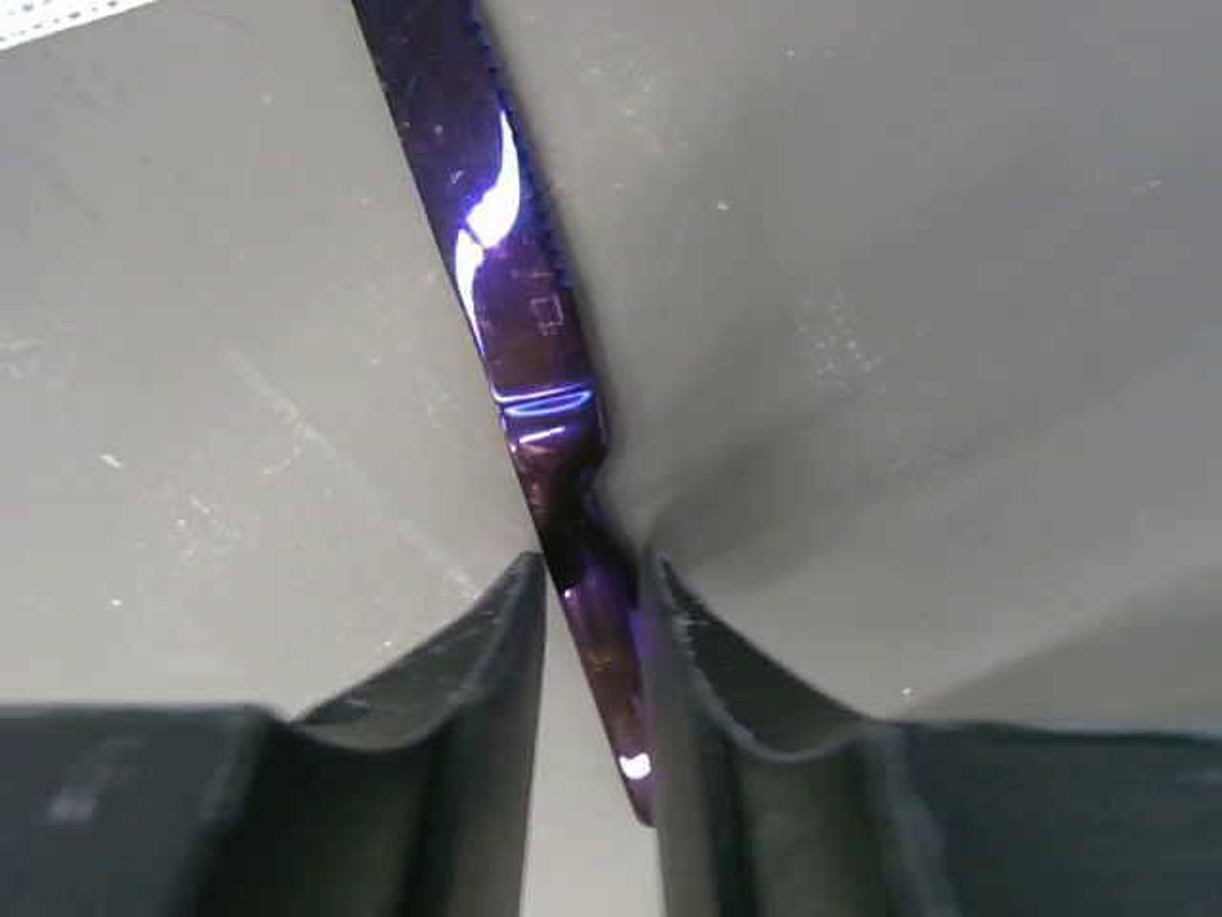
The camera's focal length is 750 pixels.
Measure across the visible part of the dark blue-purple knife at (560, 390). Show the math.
True size ≈ 1.9 cm
Edge pixels: (498, 412), (596, 378)
Size in the image = √((596 - 498)² + (412 - 378)²) = 104 px
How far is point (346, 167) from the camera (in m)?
0.12
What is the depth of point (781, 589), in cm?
14.9
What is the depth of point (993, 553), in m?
0.14
